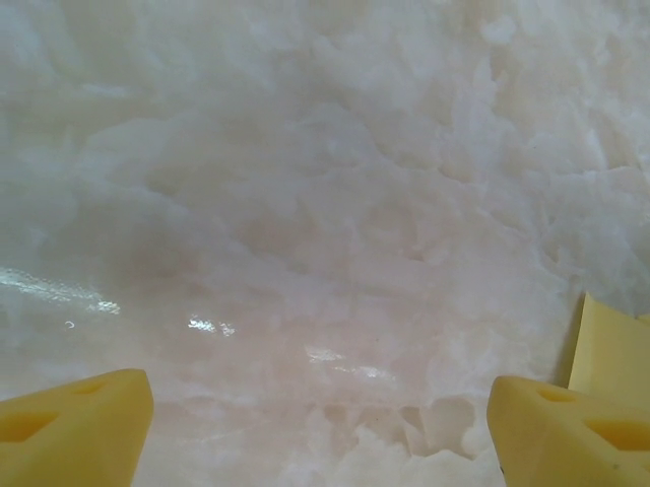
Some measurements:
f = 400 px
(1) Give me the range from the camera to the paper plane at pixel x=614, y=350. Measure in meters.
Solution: About 0.222 m
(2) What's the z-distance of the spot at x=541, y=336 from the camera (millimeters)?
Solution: About 203 mm
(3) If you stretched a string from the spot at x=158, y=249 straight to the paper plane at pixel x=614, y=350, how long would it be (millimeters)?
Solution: About 245 mm
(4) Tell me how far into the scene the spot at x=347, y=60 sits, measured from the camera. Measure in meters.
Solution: About 0.176 m
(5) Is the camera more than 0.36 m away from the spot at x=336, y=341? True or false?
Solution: False
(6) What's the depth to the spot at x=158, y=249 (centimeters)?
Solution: About 14.2 cm
